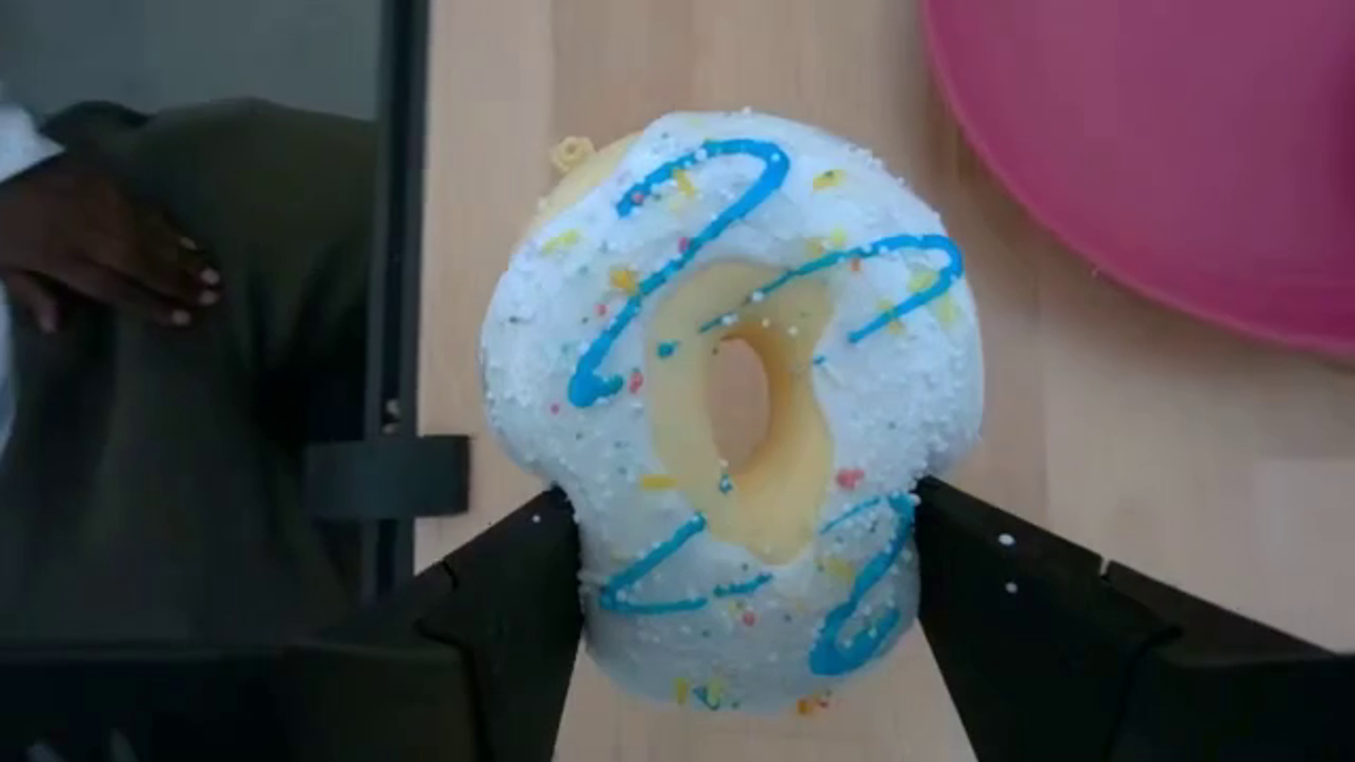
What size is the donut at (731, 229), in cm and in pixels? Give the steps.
True size: about 7.9 cm
Edges: (624, 686), (816, 129)
Size in the image = sqrt((816 - 624)^2 + (686 - 129)^2) = 589 px
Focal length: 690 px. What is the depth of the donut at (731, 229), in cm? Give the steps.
Depth = focal length * true size / size in the image = 690 * 7.9 / 589 = 9.3 cm
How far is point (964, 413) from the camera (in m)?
0.091
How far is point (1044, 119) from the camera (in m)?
0.166
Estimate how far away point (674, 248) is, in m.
0.084
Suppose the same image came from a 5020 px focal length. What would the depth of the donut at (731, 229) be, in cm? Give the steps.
Depth = focal length * true size / size in the image = 5020 * 7.9 / 589 = 67.3 cm
